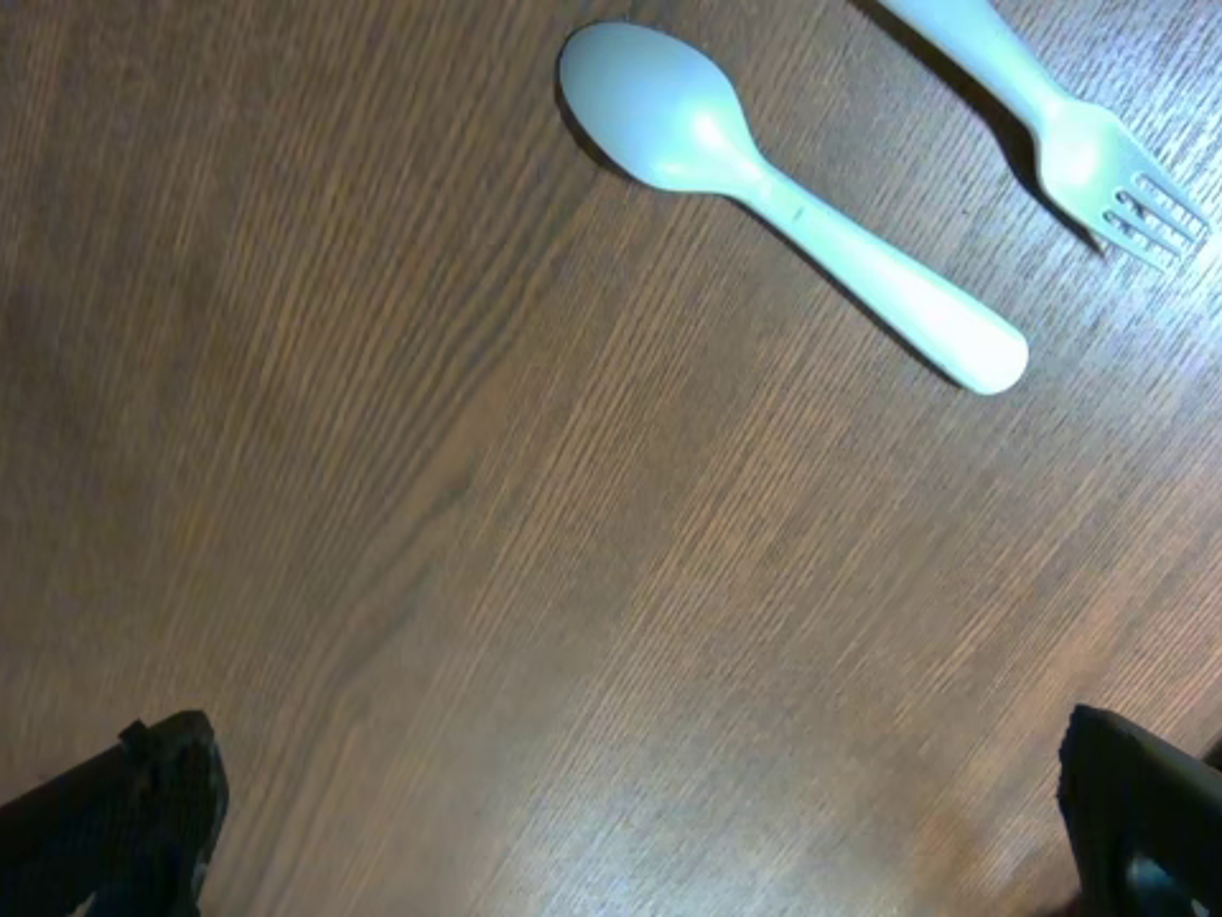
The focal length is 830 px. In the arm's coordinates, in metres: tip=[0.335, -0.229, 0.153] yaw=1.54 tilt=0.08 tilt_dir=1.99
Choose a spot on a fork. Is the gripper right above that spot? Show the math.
Fork: pixel (1106, 182)
Spot straight below the gripper: (583, 364)
Error right in the picture ~ 0.144 m
Error up in the picture ~ 0.051 m
Picture right, in the arm's axes = (cos(yaw), sin(yaw)) = (cos(1.54), sin(1.54)) = (0.031, 1.000)
Picture up, in the arm's axes = (-sin(yaw), cos(yaw)) = (-1.000, 0.031)
Move = error right * picture right + error up * picture up = 0.144 * (0.031, 1.000) + 0.051 * (-1.000, 0.031) = (-0.047, 0.146) m
New position = tip + move = (0.335, -0.229) + (-0.047, 0.146) = (0.288, -0.083) m
Distance to move = sqrt((-0.047)**2 + 0.146**2) = 0.153 m
Lined up (within 0.02 m)? 0.153 >= 0.02, so no
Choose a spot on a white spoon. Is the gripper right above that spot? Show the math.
White spoon: pixel (647, 92)
Spot straight below the gripper: (583, 364)
Error right in the picture ~ 0.017 m
Error up in the picture ~ 0.074 m
Picture right, in the arm's axes = (cos(yaw), sin(yaw)) = (cos(1.54), sin(1.54)) = (0.031, 1.000)
Picture up, in the arm's axes = (-sin(yaw), cos(yaw)) = (-1.000, 0.031)
Move = error right * picture right + error up * picture up = 0.017 * (0.031, 1.000) + 0.074 * (-1.000, 0.031) = (-0.073, 0.019) m
New position = tip + move = (0.335, -0.229) + (-0.073, 0.019) = (0.262, -0.210) m
Distance to move = sqrt((-0.073)**2 + 0.019**2) = 0.075 m
Lined up (within 0.02 m)? 0.075 >= 0.02, so no
